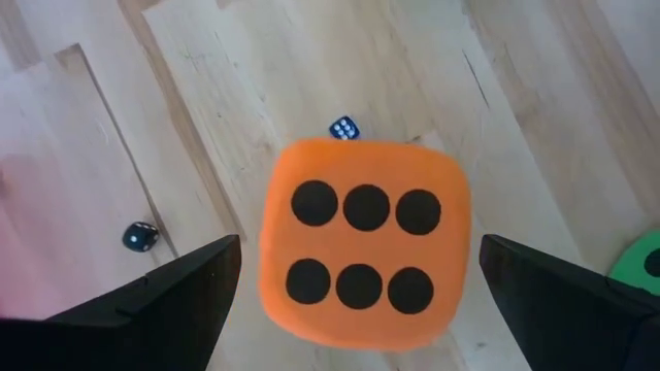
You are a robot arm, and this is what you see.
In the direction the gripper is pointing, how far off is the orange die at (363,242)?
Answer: 1.1 centimeters
